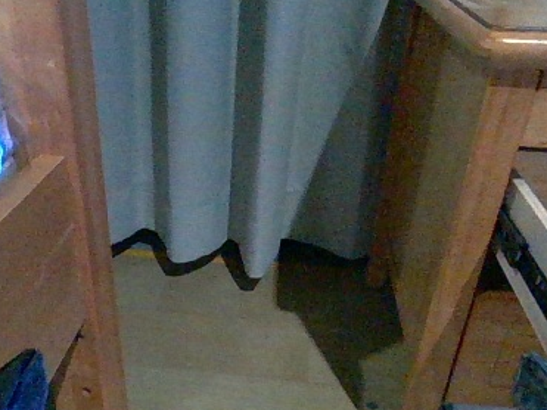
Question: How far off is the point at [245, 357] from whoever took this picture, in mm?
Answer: 824 millimeters

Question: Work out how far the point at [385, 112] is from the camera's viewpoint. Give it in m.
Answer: 0.880 meters

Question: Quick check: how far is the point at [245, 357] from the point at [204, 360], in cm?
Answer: 5.9 centimeters

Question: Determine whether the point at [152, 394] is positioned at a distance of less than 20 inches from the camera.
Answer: No

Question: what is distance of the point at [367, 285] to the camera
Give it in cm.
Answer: 100.1 centimeters

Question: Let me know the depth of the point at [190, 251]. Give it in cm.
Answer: 96.2 centimeters

